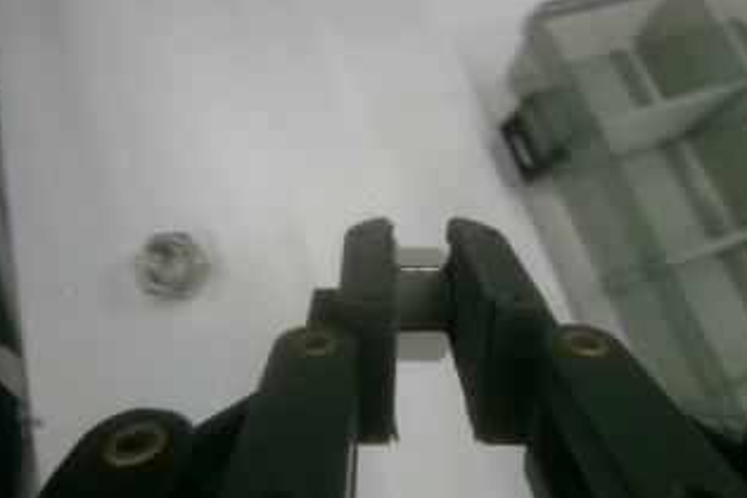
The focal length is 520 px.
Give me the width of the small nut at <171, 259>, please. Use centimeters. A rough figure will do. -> Approximately 2 cm
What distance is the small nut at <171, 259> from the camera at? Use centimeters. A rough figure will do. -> Approximately 18 cm
